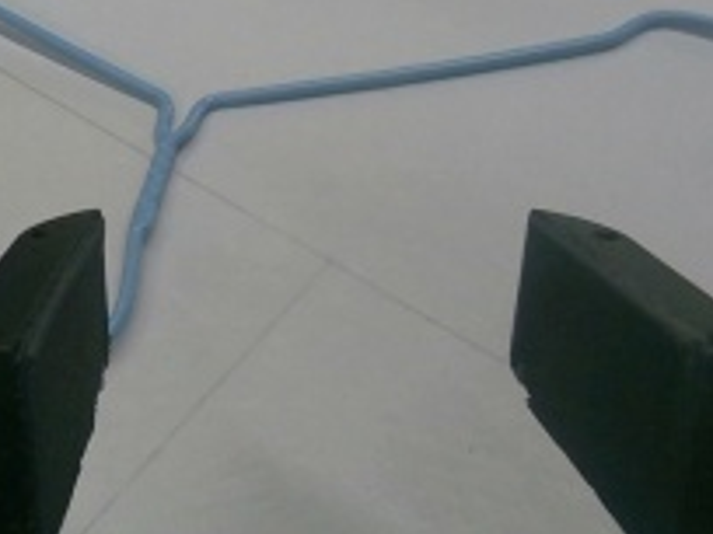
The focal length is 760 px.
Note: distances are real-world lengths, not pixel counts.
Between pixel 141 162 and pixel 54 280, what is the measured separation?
0.14m

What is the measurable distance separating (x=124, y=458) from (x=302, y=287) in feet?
0.19

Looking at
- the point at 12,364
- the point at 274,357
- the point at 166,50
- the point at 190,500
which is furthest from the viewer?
the point at 166,50

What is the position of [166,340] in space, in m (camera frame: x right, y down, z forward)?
(-0.045, 0.017, 0.177)

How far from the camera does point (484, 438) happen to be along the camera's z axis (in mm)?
168

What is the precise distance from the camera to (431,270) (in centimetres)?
19.3

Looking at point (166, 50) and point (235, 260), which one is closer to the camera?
point (235, 260)

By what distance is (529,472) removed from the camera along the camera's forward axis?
16.4cm

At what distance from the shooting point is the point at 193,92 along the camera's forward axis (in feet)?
0.75

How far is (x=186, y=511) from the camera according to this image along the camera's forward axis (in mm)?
155

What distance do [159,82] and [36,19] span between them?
0.193ft

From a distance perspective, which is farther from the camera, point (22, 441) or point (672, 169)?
point (672, 169)

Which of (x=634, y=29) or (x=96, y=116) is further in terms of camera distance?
(x=634, y=29)

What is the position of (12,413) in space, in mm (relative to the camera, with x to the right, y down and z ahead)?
(-31, 13, 66)

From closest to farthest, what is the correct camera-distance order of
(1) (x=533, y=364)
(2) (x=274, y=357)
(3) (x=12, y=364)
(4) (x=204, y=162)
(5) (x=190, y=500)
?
1. (3) (x=12, y=364)
2. (1) (x=533, y=364)
3. (5) (x=190, y=500)
4. (2) (x=274, y=357)
5. (4) (x=204, y=162)

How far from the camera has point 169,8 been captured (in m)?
0.25

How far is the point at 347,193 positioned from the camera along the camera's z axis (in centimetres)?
20.6

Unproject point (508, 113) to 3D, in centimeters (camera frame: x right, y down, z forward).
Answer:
(4.3, -4.5, 22.6)

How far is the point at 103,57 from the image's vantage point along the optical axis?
0.24m

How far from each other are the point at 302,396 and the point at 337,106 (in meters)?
0.09

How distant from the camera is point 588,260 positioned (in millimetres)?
92
